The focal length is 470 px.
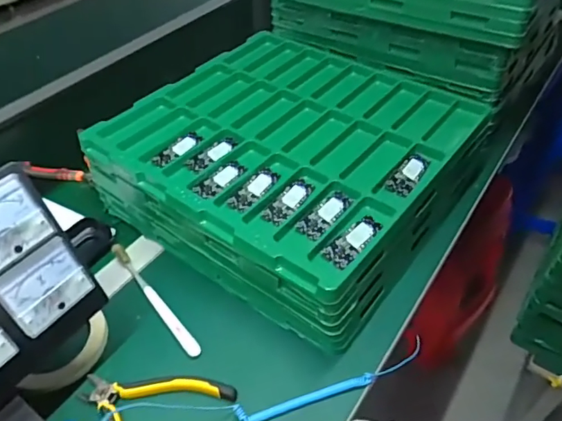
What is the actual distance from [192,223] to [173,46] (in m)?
0.799

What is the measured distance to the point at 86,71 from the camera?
3.467 ft

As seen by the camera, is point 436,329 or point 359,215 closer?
point 359,215

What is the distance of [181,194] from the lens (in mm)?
517

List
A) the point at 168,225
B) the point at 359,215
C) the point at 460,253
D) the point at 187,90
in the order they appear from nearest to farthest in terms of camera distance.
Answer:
the point at 359,215 → the point at 168,225 → the point at 187,90 → the point at 460,253

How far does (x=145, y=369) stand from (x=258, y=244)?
20.0 centimetres

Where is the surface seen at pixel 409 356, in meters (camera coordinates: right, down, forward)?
(0.153, 0.173, 0.563)

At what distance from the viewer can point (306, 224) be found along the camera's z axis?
495 mm

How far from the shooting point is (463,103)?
0.649m

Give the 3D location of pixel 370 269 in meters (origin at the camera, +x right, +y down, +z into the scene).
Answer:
(0.088, 0.058, 0.469)

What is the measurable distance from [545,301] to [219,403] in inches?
21.21

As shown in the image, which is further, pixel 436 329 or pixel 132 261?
pixel 436 329

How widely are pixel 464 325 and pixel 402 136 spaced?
96.6 cm

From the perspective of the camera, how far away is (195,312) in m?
0.596

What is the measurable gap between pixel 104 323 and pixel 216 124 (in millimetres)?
285

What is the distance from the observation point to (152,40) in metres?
1.128

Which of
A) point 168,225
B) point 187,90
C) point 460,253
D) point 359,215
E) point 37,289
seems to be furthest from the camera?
point 460,253

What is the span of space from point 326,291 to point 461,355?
1.138 meters

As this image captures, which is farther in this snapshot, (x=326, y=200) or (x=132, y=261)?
(x=132, y=261)

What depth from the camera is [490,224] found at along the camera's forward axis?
1229 mm

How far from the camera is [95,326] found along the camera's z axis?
51.5 centimetres

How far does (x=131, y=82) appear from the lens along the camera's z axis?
3.662 ft

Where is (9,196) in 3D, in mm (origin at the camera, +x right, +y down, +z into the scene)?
(-210, -11, 364)
